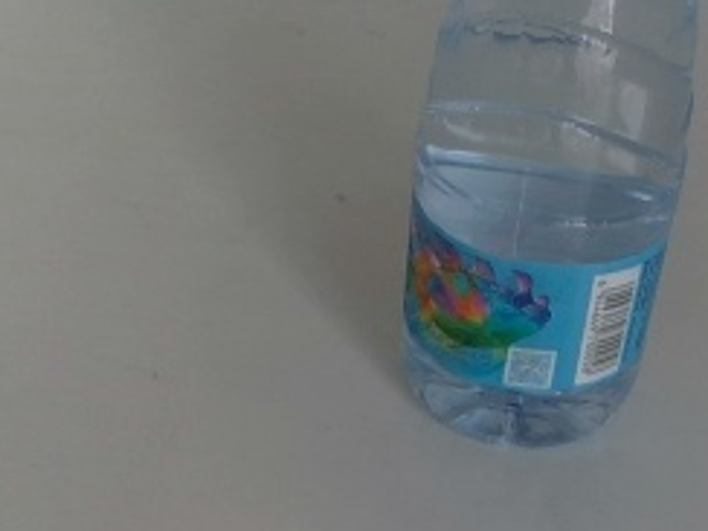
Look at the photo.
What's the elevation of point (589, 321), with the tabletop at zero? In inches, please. 1.8
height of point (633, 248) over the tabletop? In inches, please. 2.5
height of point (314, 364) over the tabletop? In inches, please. 0.0
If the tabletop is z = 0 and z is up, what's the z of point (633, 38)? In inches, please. 4.5
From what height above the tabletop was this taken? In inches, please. 9.0
